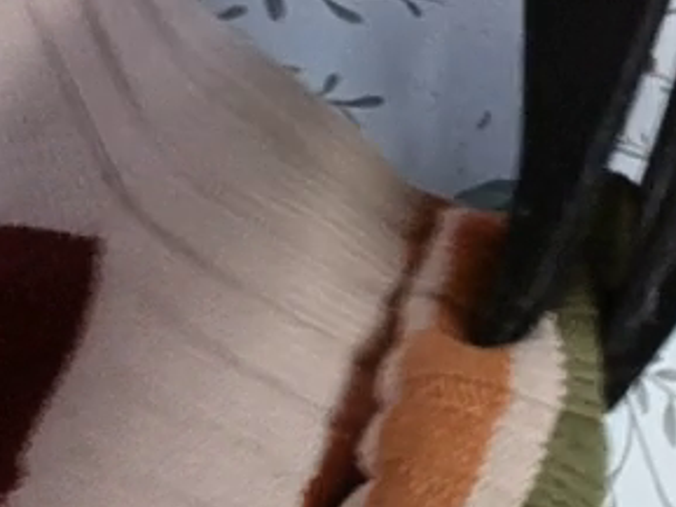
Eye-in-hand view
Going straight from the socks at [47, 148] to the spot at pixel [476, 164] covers 3 inches.
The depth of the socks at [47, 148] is 5 inches.
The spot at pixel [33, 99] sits 5 inches from the camera.
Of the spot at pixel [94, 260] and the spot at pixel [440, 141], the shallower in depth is the spot at pixel [94, 260].
